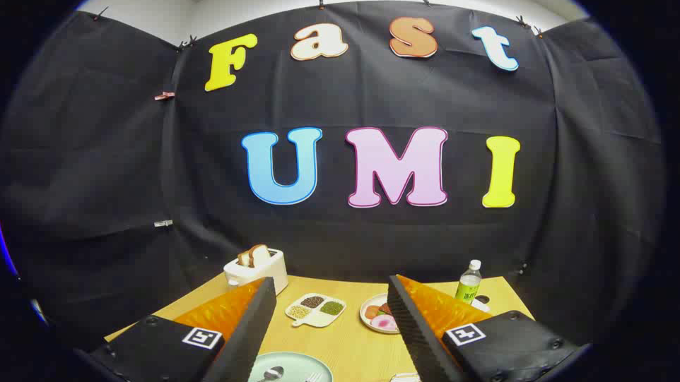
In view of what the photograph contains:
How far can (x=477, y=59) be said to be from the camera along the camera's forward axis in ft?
2.329

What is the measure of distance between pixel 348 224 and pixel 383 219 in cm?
13.0

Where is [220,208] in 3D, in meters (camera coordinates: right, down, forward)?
(-0.525, 0.090, 0.920)

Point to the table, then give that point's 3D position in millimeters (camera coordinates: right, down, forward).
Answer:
[362, 356], at (58, 444, 402)

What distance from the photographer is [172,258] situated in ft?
2.831

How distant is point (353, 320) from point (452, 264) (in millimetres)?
496

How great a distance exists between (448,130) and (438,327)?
2.774 ft

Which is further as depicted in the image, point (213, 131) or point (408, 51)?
point (213, 131)

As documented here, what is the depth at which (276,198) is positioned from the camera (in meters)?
0.880

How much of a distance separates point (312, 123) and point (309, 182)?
0.257 metres

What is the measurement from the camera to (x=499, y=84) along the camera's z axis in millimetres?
710

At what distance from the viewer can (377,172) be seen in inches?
32.32

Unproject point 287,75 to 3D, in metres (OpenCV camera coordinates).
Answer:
(-0.212, -0.545, 0.822)

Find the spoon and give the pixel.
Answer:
[268, 375]

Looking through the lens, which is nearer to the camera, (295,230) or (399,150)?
(399,150)

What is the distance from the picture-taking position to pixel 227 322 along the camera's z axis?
8.1cm

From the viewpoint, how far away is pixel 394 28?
74.6 cm

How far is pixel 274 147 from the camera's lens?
859 millimetres
